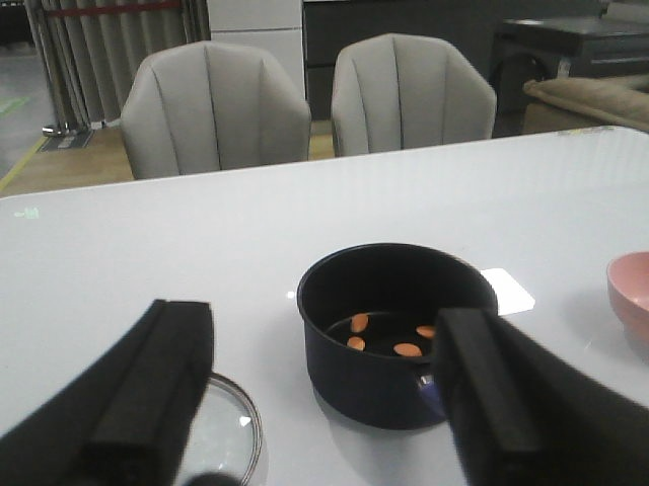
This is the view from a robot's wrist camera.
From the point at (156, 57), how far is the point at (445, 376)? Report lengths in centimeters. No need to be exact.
Best guess: 135 centimeters.

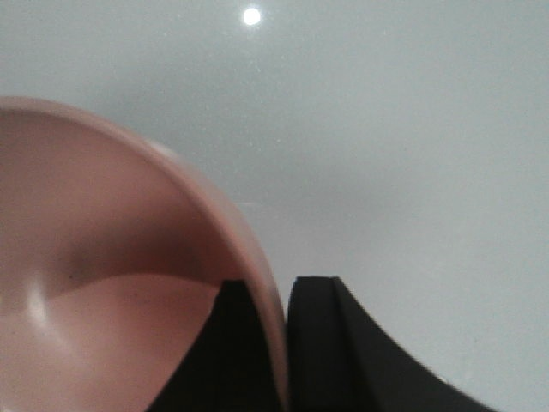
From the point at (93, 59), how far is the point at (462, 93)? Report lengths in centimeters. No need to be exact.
Best guess: 23 centimeters.

